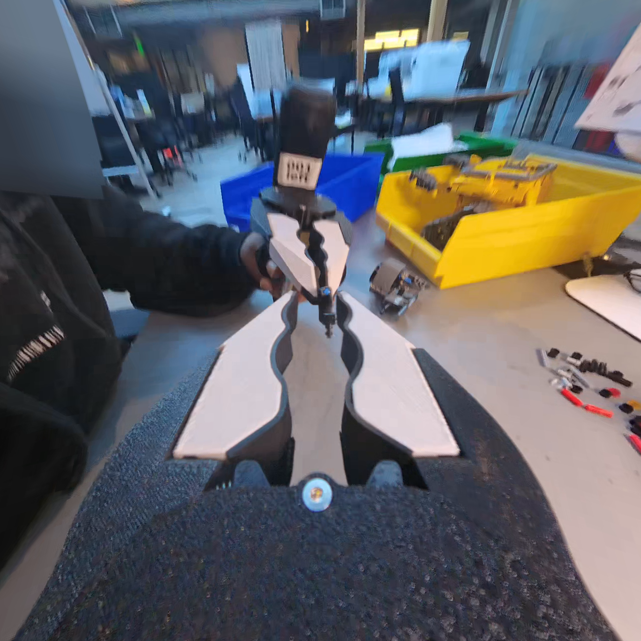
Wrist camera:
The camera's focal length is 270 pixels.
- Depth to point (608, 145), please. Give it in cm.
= 334.3
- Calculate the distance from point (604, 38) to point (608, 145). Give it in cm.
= 117.3
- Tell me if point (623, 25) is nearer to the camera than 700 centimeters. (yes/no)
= yes
